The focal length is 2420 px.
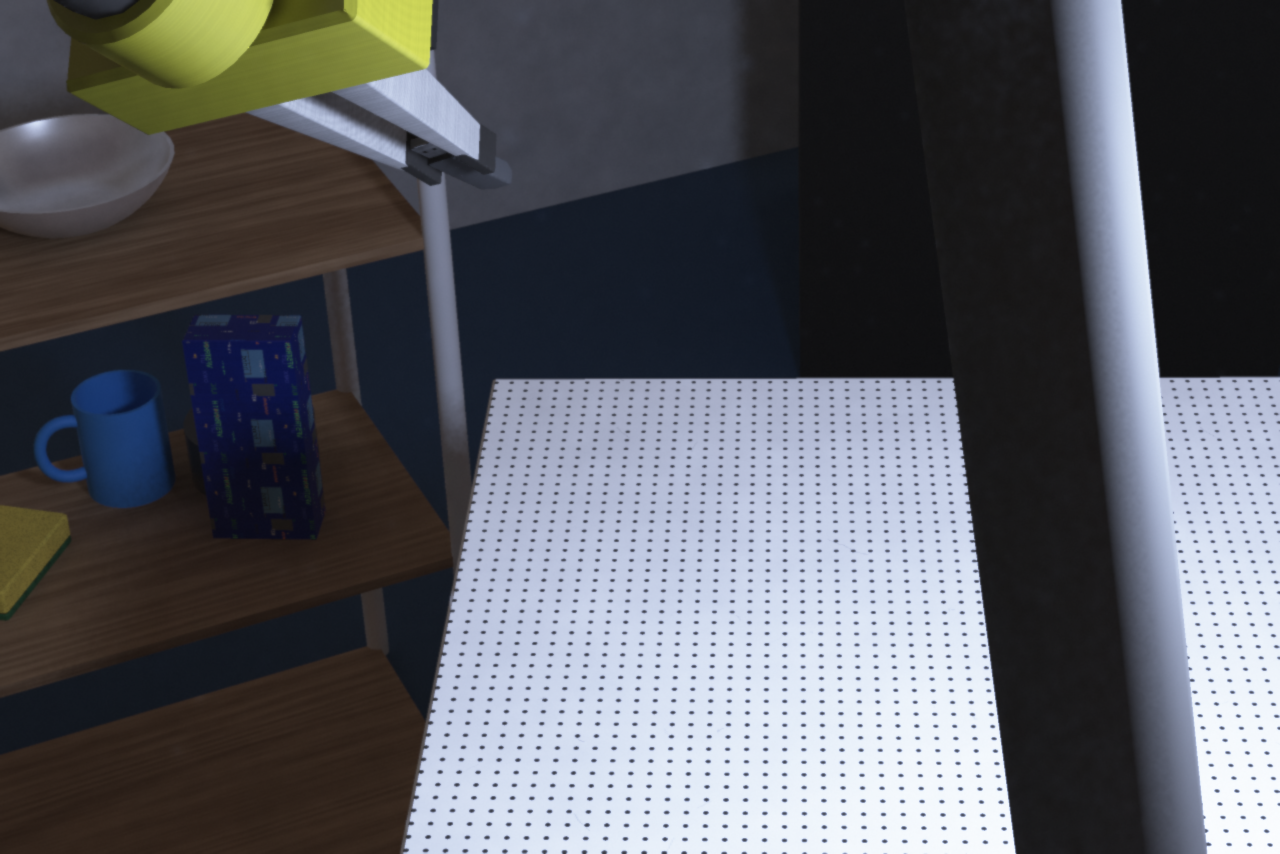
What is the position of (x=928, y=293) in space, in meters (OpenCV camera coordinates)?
(0.304, -0.140, 2.548)

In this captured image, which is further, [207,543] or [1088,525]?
[207,543]

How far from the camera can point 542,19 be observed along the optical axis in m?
2.858

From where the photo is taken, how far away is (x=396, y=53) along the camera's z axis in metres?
0.876

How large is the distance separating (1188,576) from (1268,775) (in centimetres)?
15.1

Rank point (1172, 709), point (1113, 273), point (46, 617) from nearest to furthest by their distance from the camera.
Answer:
point (1113, 273)
point (1172, 709)
point (46, 617)

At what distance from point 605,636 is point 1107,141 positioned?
0.592 metres

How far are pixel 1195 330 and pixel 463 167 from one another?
5.479 feet

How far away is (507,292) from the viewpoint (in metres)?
2.807

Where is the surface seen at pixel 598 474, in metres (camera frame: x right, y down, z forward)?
(-0.022, 0.026, 1.304)

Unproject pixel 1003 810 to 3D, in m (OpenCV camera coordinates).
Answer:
(0.160, 0.169, 1.067)

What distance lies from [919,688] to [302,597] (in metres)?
0.791

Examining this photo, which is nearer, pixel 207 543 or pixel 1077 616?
pixel 1077 616

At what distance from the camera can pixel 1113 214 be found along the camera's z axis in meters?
0.641

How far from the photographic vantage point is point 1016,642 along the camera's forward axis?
688 mm

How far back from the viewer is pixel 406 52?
876 mm

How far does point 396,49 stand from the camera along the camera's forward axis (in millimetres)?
873

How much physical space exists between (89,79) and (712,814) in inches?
16.46

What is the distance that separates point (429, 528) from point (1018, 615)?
4.099ft

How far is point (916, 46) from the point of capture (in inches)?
25.37

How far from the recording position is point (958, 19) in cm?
62.5

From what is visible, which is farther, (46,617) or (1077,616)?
(46,617)

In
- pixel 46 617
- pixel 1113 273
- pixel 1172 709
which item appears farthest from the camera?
pixel 46 617
